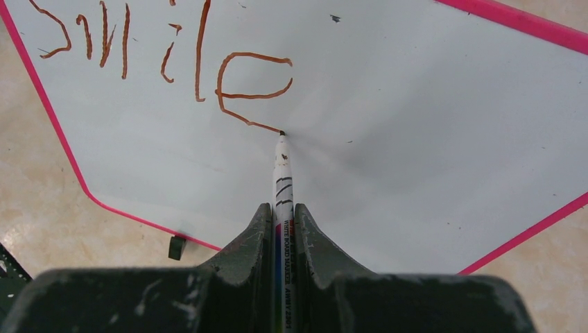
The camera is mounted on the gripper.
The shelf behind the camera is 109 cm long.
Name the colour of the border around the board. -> Pink
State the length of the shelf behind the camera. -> 109 cm
Please determine how far apart the surface at x=197, y=234 and the marker at x=282, y=173 are. -> ~19.1 cm
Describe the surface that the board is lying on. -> The board is lying on a beige, mottled surface.
does the surface at x=379, y=183 exceed 10 cm in distance from the camera
Yes or no? -> yes
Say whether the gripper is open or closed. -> The gripper is closed around a pen-like object.
